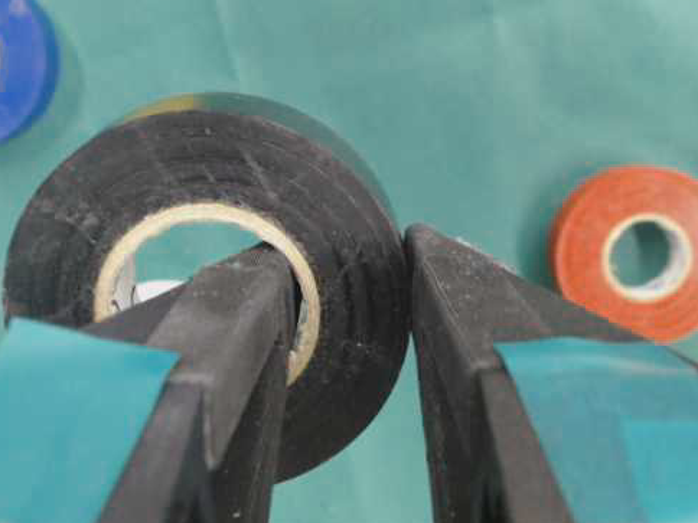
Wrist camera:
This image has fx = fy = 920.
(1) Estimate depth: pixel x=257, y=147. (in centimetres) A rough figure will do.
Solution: 14 cm.
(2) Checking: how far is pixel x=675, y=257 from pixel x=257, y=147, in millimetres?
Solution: I'd say 291 mm.
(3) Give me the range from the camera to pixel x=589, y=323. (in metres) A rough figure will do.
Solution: 0.11 m or so.
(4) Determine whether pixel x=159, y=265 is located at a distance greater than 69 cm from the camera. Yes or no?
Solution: no
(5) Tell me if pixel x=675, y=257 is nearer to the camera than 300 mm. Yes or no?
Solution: no
